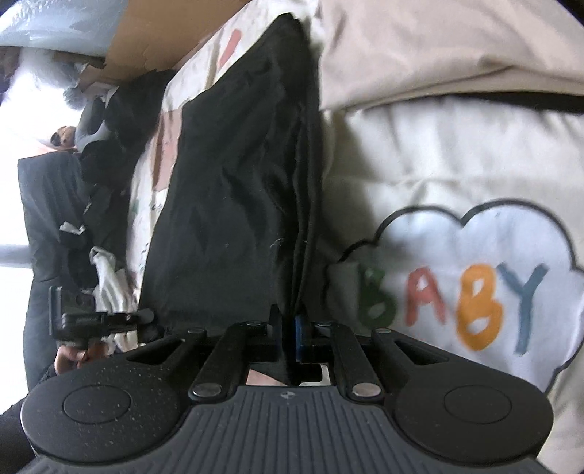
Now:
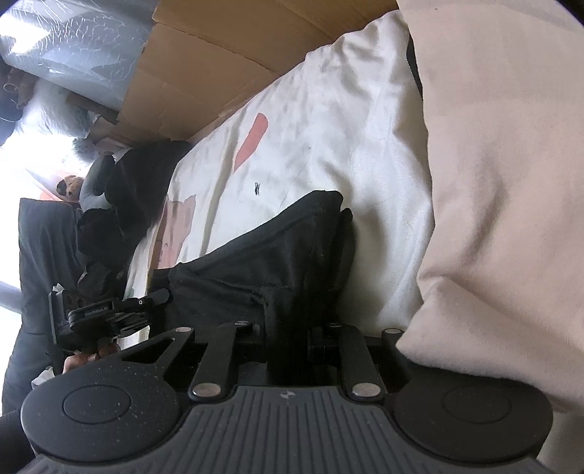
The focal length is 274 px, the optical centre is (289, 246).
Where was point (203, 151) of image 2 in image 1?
[190, 67]
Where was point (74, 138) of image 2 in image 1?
[64, 89]
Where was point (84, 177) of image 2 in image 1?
[76, 124]
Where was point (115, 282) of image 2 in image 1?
[119, 198]
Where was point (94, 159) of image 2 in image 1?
[84, 106]
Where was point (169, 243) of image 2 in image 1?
[169, 141]
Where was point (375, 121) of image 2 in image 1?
[309, 16]
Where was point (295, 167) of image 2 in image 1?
hidden
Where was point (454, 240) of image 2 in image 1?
[328, 41]
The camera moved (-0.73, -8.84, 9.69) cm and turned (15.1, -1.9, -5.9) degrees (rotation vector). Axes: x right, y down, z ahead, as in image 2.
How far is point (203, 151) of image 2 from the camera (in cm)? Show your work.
In image 1: (190, 67)
Lens distortion: too large to triangulate
Estimated depth ≈ 41.8 cm
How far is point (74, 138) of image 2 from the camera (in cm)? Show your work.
In image 1: (64, 89)
Lens distortion: too large to triangulate
Estimated depth ≈ 60.3 cm
